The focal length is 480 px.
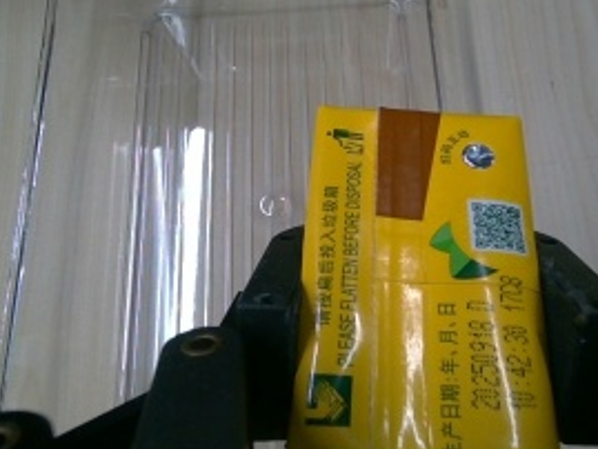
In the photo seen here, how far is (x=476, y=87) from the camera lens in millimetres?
261

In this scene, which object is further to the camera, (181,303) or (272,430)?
(181,303)

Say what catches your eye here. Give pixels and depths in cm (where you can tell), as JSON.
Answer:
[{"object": "clear tray", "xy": [105, 183]}, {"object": "carton", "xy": [423, 303], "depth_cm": 7.6}]

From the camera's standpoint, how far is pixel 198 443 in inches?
2.04

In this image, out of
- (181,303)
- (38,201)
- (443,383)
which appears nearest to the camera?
(443,383)

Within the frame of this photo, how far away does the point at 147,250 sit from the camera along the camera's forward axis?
25.8 cm

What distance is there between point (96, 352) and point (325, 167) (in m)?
0.20

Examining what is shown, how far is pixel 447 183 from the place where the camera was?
3.30 inches

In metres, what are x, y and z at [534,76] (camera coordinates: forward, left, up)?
(0.259, -0.134, 0.084)

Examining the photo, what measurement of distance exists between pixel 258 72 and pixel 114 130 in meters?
0.09

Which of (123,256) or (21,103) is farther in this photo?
(21,103)

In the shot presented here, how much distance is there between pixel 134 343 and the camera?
0.803 ft

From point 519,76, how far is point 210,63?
0.18 meters

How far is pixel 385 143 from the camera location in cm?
8.8

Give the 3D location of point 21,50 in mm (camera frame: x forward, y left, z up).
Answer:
(305, 160, 102)

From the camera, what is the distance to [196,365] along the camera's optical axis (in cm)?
6.5

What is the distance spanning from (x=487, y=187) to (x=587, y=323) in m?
0.03

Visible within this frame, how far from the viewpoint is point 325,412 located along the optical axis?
7.2cm
